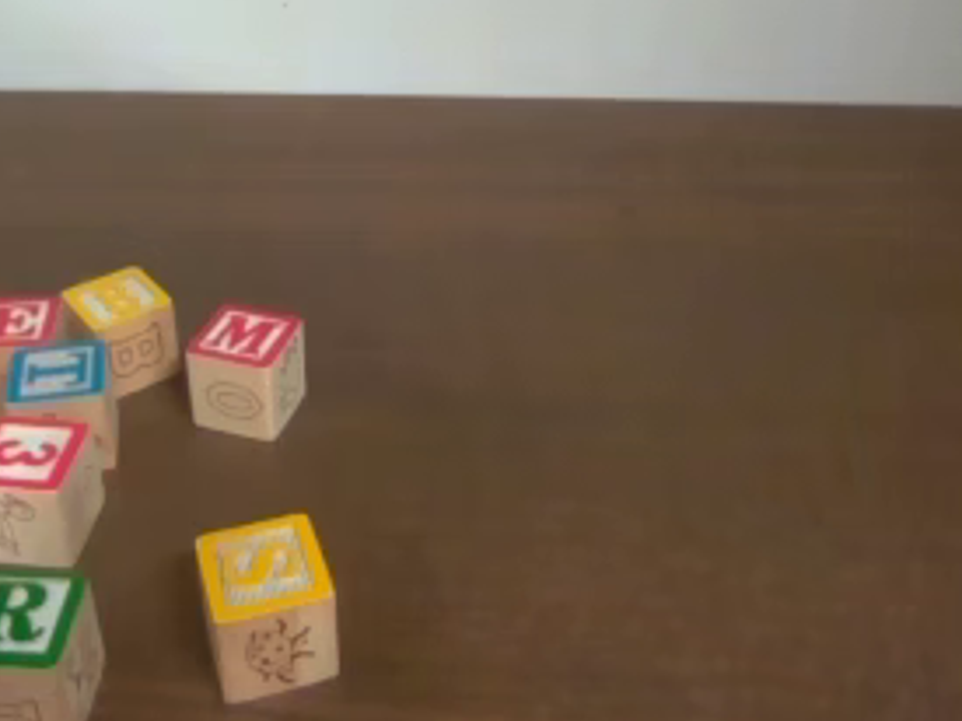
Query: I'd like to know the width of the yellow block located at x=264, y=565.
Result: around 1.2 in
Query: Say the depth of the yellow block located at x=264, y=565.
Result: around 11.4 in
